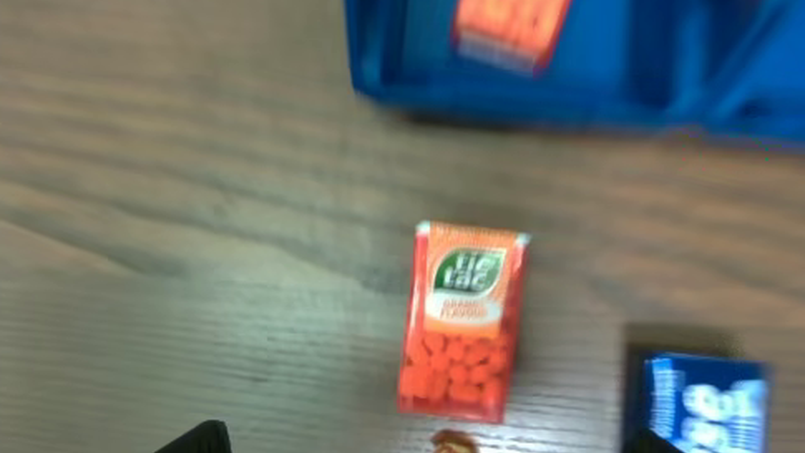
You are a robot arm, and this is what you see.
Q: What's the range from the camera to the orange mint box at 462,322? (Unit: inches) A rough figure will do. Tell me briefly.
A: Roughly 7 in from the viewpoint.
Q: i wonder if the orange mint box at 462,322 is wider than 0.76 in
Reply YES or NO.
A: YES
